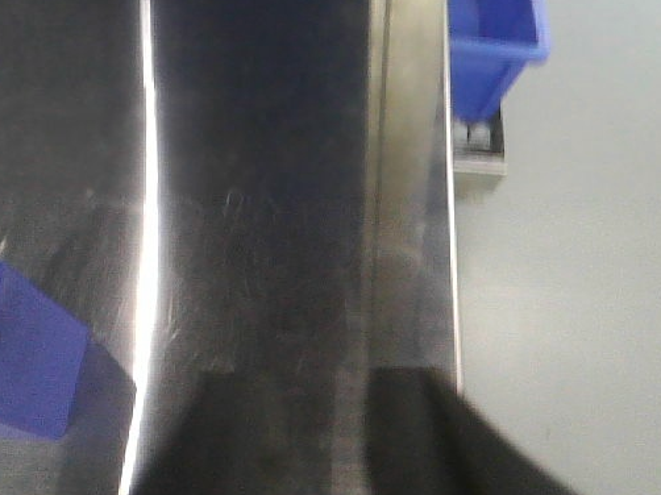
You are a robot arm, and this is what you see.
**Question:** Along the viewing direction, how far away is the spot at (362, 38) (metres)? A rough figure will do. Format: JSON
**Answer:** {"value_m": 0.32}

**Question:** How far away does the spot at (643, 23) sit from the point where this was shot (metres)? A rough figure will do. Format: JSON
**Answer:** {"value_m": 1.19}

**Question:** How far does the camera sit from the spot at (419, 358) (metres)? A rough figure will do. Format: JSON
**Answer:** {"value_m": 0.25}

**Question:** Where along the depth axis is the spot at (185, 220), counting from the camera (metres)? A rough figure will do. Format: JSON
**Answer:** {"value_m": 0.28}

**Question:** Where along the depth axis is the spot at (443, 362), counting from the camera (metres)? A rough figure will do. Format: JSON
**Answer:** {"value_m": 0.26}

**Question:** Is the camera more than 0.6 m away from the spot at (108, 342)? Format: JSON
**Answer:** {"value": false}

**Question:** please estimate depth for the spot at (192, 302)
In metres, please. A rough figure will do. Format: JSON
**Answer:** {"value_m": 0.26}

